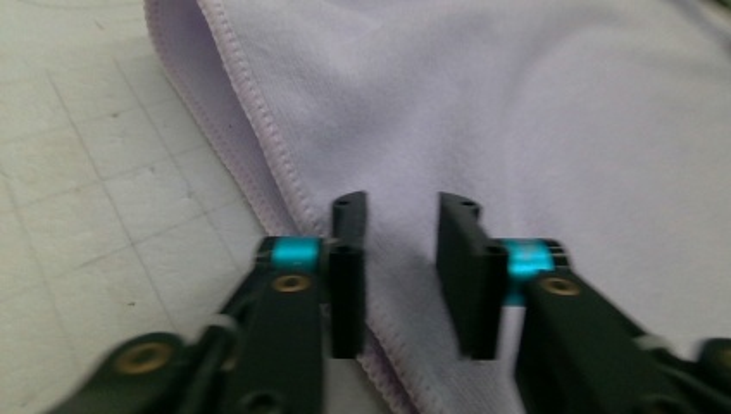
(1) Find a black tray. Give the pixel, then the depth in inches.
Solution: This photo doesn't show any black tray.
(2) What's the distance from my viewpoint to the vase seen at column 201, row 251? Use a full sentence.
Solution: I can't tell, because I don't see any vase.
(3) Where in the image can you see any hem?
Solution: column 269, row 133
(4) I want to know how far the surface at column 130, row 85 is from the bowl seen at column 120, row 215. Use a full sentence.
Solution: No bowl in view, so I can't say.
